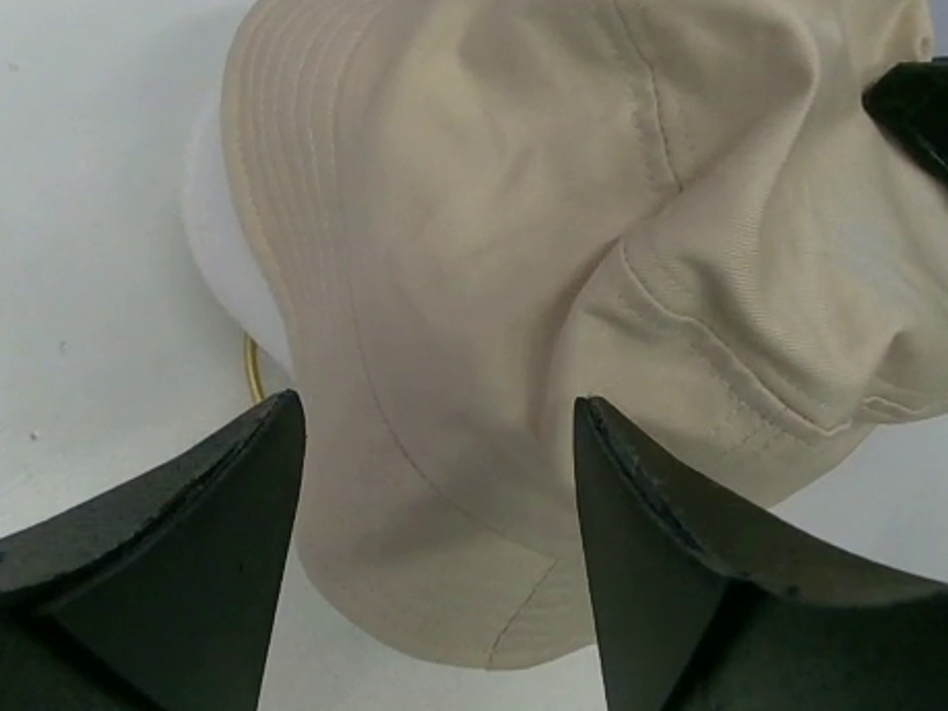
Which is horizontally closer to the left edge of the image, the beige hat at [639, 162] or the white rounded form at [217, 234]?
the white rounded form
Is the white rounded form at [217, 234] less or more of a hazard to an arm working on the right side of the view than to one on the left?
less
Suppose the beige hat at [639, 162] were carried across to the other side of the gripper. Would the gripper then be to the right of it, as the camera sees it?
yes
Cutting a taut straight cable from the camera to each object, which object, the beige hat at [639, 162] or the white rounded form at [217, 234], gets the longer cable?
the white rounded form
